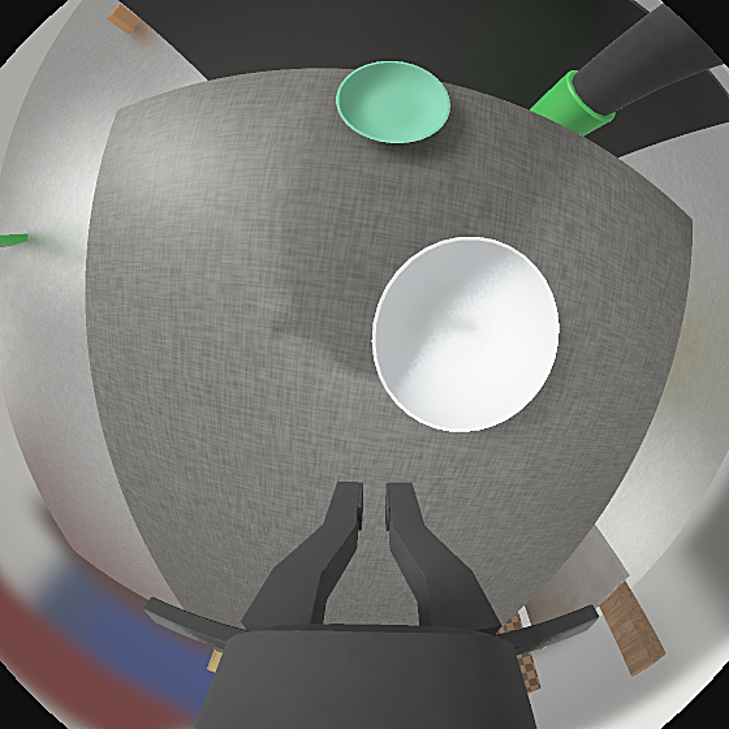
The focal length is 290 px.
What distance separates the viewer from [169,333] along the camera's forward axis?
0.329 metres

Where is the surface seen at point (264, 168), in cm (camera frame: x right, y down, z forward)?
(-11.3, -22.3, 26.7)

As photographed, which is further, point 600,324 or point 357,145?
point 600,324

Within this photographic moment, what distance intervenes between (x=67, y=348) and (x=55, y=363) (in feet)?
1.002

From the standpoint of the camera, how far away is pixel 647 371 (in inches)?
12.36

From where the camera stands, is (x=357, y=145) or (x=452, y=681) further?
(x=357, y=145)

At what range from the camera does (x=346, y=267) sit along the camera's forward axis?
11.79 inches

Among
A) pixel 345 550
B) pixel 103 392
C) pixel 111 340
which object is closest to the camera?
pixel 345 550

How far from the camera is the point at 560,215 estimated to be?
0.265 metres

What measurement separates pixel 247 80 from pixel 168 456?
1.866ft

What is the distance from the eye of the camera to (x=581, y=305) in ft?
0.969

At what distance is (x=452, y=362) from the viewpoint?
1.053ft

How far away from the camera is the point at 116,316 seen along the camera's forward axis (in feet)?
1.064

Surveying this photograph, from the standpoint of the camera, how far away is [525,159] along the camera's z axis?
0.248 meters

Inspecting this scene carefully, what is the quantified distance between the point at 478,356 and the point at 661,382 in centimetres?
38.7

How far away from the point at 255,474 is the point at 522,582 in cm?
62.5

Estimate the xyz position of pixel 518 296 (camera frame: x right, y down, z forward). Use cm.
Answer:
(16.3, -7.2, 27.3)

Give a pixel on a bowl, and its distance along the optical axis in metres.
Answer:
(465, 333), 0.311 metres
